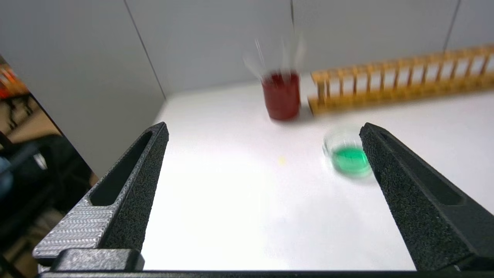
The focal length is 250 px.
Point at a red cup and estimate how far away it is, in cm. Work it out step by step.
Position in the image: (280, 108)
Opposite edges: (280, 72), (281, 120)
Apparent span = √((281 - 280)² + (120 - 72)²) = 48 px
Actual span ≈ 10.8 cm
Distance = focal length · actual span / apparent span = 250 · 10.8 / 48 = 56.2 cm
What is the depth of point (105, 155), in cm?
96.3
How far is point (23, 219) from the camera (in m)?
0.960
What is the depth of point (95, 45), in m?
0.684
